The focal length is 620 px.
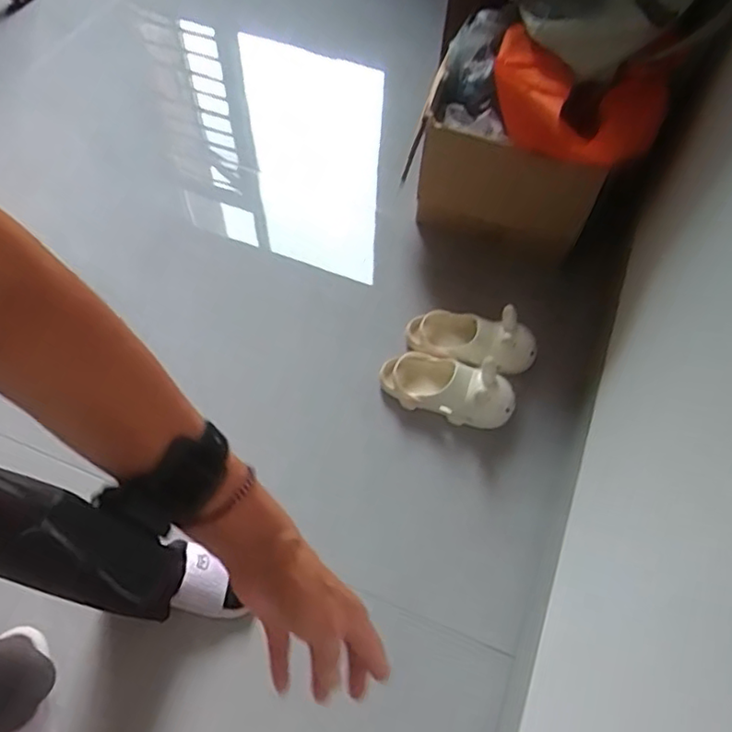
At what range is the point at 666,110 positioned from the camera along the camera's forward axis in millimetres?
1109

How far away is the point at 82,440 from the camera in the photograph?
312mm

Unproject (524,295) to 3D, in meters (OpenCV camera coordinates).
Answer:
(0.335, -0.150, 1.310)

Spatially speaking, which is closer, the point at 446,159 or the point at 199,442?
the point at 199,442

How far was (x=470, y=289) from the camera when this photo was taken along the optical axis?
4.465 feet

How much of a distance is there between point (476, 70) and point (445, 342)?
1.672ft

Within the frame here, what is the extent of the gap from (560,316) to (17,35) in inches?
64.16

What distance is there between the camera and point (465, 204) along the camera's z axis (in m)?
1.216

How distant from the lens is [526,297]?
1308 mm

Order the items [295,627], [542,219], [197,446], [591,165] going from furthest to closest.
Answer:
[542,219] → [591,165] → [295,627] → [197,446]

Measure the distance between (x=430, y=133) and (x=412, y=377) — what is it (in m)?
0.452

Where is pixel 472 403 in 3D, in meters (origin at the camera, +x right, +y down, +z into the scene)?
(0.177, 0.062, 1.028)

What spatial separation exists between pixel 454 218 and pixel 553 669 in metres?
0.882

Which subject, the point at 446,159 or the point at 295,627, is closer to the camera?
the point at 295,627

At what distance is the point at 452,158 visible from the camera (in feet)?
3.775

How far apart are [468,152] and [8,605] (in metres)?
1.020

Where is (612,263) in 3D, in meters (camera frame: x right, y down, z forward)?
(0.461, -0.192, 1.154)

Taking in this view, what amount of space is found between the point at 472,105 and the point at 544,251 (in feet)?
1.009

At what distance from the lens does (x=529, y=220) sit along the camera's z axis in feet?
3.808

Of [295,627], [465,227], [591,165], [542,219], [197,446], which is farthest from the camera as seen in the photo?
[465,227]

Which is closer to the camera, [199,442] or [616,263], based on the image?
[199,442]

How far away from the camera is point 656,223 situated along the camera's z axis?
1.072 metres

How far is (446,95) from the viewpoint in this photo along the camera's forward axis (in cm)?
120.7
